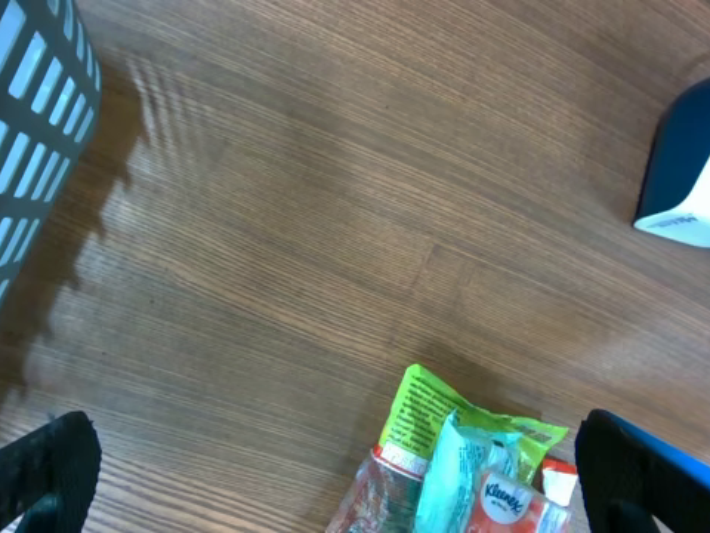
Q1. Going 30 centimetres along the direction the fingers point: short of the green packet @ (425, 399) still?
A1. No.

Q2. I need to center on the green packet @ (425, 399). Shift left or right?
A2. Right.

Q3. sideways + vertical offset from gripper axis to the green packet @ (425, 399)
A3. Right by 5.9 centimetres, down by 15.8 centimetres.

